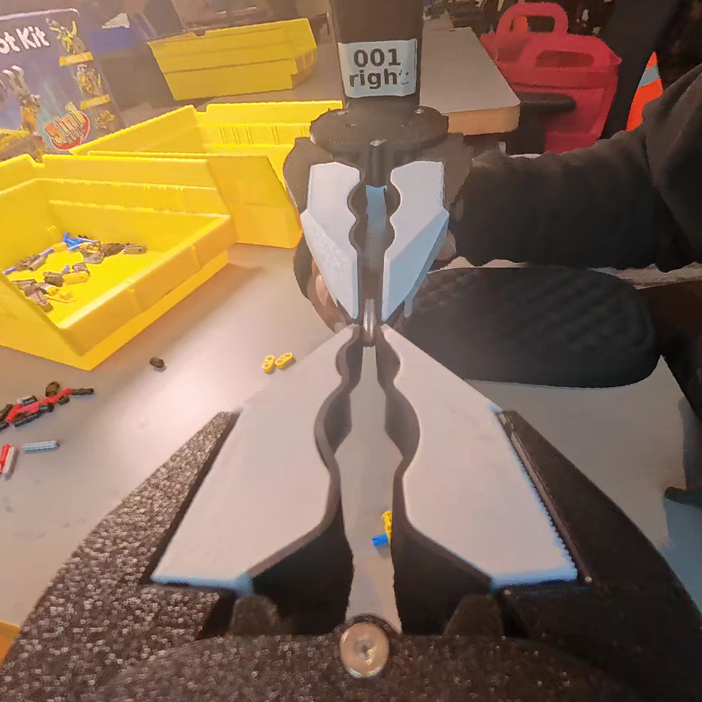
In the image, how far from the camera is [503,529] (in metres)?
0.068

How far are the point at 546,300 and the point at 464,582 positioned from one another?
297 mm

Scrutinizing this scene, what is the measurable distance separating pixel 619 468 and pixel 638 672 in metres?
0.211

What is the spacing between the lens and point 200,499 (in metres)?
0.076

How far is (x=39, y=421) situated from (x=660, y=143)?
50.7 cm

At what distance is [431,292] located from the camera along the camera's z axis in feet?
1.163

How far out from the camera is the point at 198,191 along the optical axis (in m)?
0.452

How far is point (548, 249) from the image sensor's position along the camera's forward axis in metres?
0.359

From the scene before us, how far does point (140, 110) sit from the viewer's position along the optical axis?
81.3 cm

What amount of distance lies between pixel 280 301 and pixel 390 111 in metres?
0.211

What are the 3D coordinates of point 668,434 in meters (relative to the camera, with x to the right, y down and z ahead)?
(0.185, 0.049, 0.236)

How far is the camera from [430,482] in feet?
0.254

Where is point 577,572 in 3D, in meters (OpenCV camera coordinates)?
(0.034, 0.033, 0.061)

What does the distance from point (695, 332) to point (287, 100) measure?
0.801 metres

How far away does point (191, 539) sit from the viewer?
69 mm

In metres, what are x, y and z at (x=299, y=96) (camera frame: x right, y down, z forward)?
(-0.094, -0.486, 0.872)

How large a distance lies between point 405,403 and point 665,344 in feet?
1.119

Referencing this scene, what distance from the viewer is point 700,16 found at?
2613 mm
